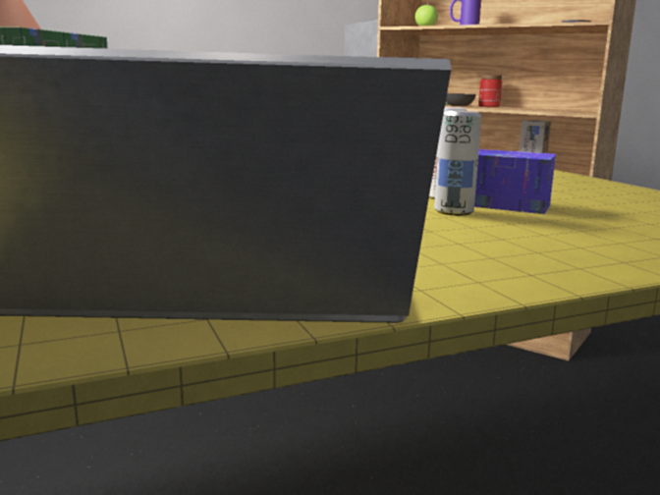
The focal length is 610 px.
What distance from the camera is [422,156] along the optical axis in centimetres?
32.0

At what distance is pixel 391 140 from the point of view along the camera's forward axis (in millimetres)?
313

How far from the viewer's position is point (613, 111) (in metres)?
1.836

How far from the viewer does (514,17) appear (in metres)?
2.068

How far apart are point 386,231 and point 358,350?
0.100 meters

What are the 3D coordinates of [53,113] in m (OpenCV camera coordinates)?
(-0.136, -0.066, 0.308)

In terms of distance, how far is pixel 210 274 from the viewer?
0.405m

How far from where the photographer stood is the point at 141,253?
391mm

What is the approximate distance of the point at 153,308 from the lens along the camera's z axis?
438 millimetres

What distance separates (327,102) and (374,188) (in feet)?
0.205

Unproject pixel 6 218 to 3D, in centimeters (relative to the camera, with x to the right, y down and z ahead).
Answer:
(-19.0, -1.7, 36.9)

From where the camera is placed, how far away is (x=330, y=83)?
288 millimetres

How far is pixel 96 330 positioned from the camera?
1.391ft

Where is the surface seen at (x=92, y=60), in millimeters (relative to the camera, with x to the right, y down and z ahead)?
(-107, -85, 283)

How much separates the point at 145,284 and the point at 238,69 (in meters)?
0.188

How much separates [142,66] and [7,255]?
0.606 ft
